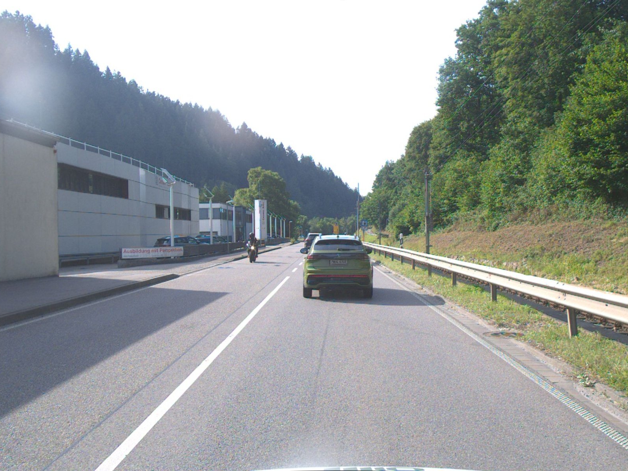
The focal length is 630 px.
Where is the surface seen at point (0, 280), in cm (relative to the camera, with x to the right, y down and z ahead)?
(-844, 114, 1744)

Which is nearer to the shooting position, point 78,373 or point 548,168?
point 78,373

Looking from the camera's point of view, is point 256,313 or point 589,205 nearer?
point 256,313

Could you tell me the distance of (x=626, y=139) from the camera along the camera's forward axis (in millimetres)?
28594

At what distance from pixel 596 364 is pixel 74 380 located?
563cm

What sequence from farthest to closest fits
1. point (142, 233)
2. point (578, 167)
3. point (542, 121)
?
point (542, 121)
point (142, 233)
point (578, 167)

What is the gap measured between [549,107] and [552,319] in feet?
193

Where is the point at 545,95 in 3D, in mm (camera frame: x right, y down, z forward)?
(23397, -13517, 63085)

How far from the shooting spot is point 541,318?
34.4 ft

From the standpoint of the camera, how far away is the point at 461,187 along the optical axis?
7211 cm

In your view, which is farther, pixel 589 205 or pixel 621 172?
pixel 589 205

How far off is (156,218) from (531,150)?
110ft

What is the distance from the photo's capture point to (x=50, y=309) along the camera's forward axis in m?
12.6

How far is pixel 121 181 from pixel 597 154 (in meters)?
34.5

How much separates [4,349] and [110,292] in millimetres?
7103

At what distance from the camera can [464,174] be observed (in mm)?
67720

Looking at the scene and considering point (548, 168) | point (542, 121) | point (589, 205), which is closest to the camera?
point (589, 205)

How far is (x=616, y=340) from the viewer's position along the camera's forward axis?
26.7 feet

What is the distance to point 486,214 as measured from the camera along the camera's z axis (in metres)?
57.7

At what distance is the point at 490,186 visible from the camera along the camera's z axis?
175 ft

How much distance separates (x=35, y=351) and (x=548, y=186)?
3863cm

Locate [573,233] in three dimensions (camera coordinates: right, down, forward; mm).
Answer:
(13112, -76, 31485)

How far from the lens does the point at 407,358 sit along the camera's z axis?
314 inches
